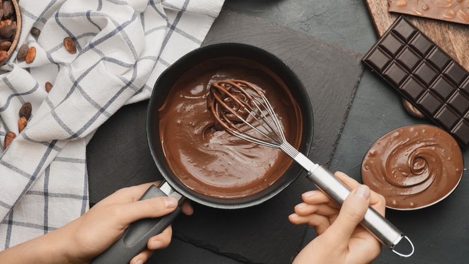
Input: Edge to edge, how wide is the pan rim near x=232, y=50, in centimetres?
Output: 15.7 centimetres.
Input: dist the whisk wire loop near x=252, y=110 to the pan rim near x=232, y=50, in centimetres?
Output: 6.2 centimetres.
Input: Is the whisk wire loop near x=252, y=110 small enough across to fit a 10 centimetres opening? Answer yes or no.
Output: Yes.
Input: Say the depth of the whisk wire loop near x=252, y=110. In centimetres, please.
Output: 57.9 centimetres.
